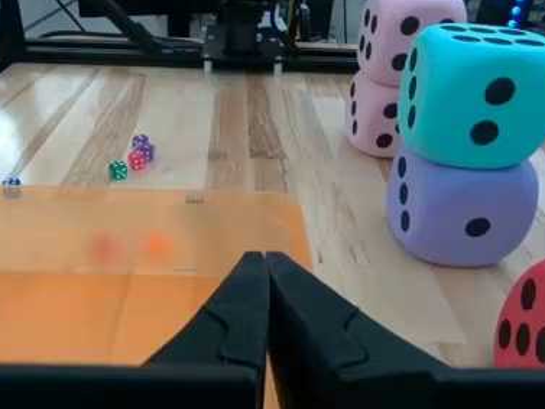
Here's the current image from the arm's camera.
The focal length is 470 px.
(1) Which way, right or left, should you tell someone standing behind the camera and facing the same way to turn so the teal die at (485, 74) is straight ahead?
Solution: right
(2) Cutting away the image from the bottom up, is the purple die at (461, 210) gone before the teal die at (485, 74)?
Solution: yes
